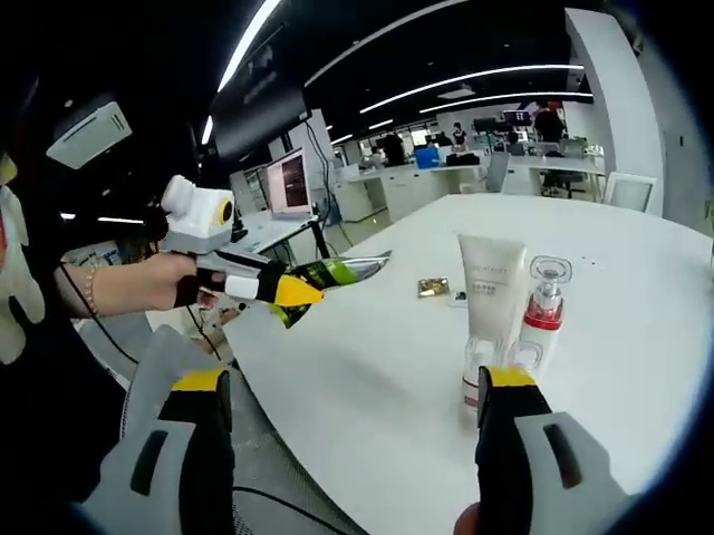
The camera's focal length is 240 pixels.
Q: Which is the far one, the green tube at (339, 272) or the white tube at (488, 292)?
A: green tube
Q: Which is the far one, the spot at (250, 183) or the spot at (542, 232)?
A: spot at (250, 183)
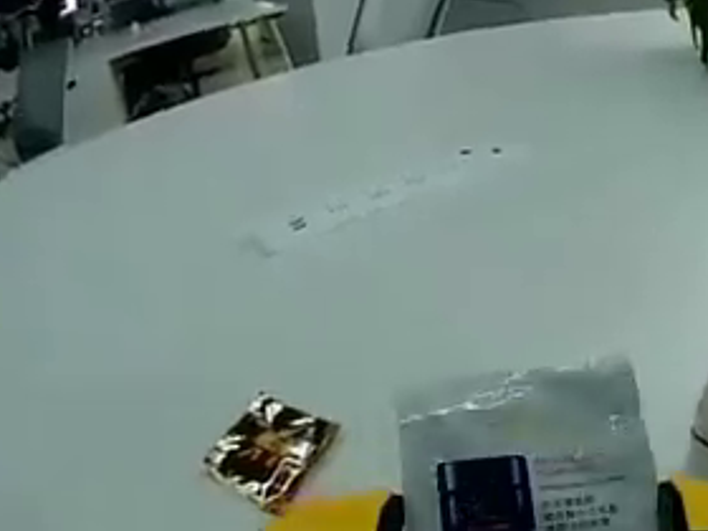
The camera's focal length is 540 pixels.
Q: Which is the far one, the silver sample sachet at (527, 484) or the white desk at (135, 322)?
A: white desk
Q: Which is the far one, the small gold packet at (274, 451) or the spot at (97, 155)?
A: spot at (97, 155)
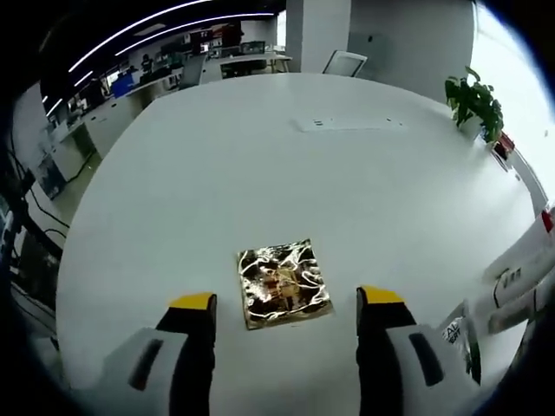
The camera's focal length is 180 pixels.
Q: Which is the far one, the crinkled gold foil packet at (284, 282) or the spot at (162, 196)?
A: spot at (162, 196)
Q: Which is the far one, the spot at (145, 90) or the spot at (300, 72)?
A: spot at (300, 72)
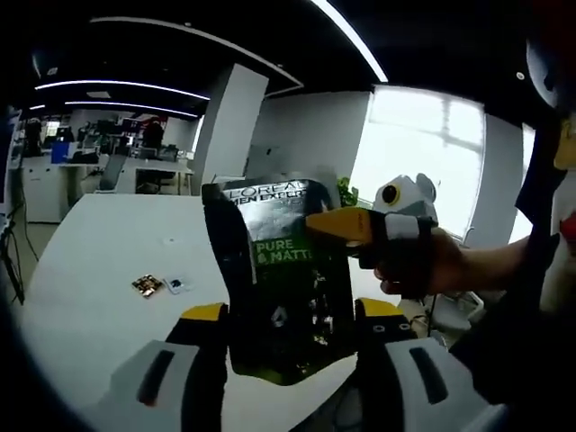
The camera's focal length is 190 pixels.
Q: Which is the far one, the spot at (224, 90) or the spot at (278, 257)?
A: spot at (224, 90)
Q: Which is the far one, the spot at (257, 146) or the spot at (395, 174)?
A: spot at (257, 146)
